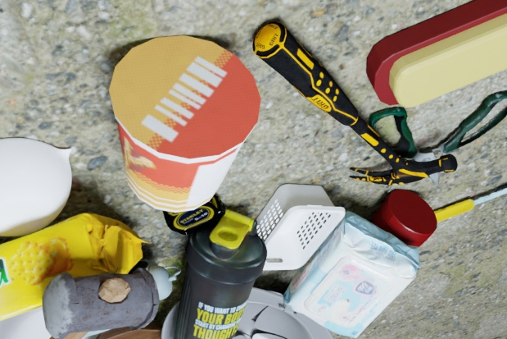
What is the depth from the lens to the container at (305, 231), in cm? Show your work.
Edges: (256, 218), (343, 218)
True size across the view: about 10.8 cm
Apparent size = 343 - 256 = 87 px
Focal length: about 750 px
Distance = focal length * true size / apparent size = 750 * 10.8 / 87 = 93.1 cm
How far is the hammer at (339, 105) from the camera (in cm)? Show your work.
Edges: (259, 26), (448, 172)
True size across the view: about 24.9 cm
Apparent size = sqrt((448 - 259)^2 + (172 - 26)^2) = 239 px
Distance = focal length * true size / apparent size = 750 * 24.9 / 239 = 78.1 cm
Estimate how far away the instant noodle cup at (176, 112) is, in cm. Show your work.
Edges: (181, 35), (181, 211)
True size across the view: about 15.9 cm
Apparent size = 211 - 35 = 176 px
Distance = focal length * true size / apparent size = 750 * 15.9 / 176 = 67.8 cm
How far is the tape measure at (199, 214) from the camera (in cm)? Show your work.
Edges: (167, 225), (224, 205)
True size across the view: about 6.8 cm
Apparent size = sqrt((224 - 167)^2 + (225 - 205)^2) = 60 px
Distance = focal length * true size / apparent size = 750 * 6.8 / 60 = 85.0 cm
